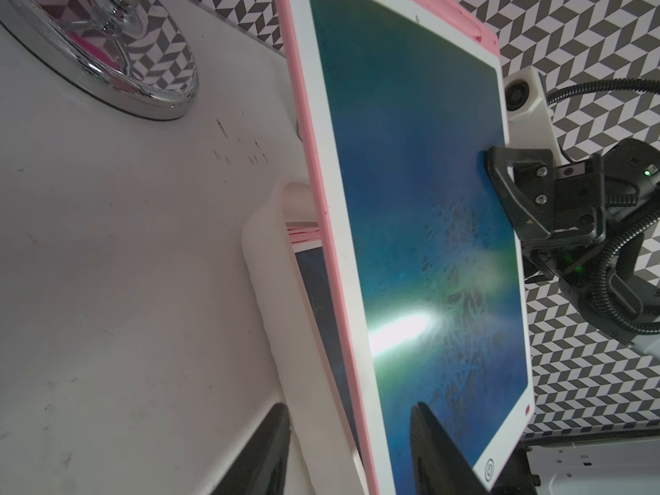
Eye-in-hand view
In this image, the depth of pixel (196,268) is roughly 24.5cm.
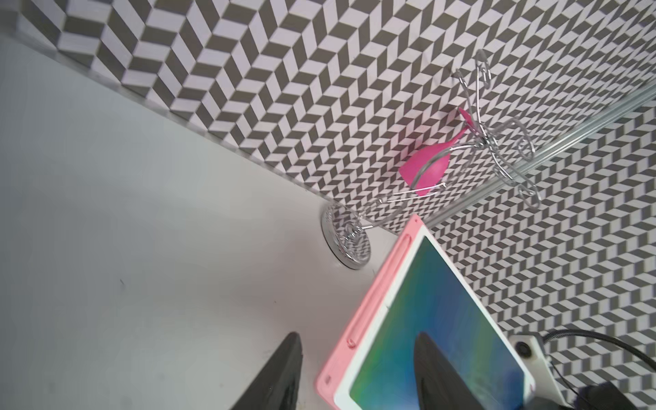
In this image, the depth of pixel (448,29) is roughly 33.4cm.
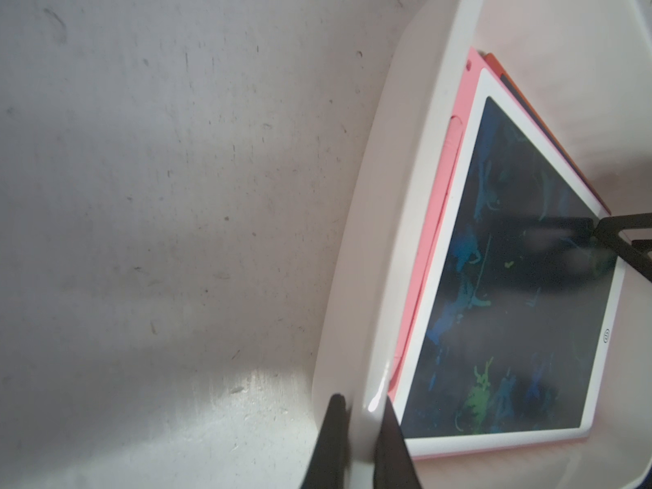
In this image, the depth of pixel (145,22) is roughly 10.7cm.
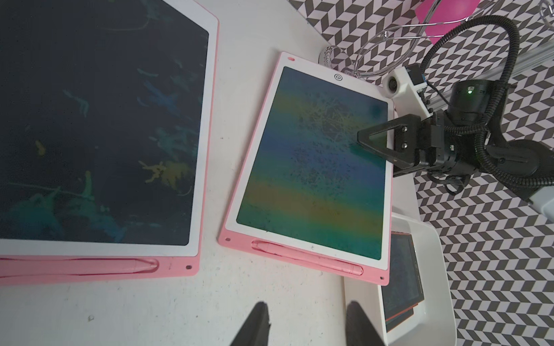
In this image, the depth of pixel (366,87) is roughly 34.9cm.
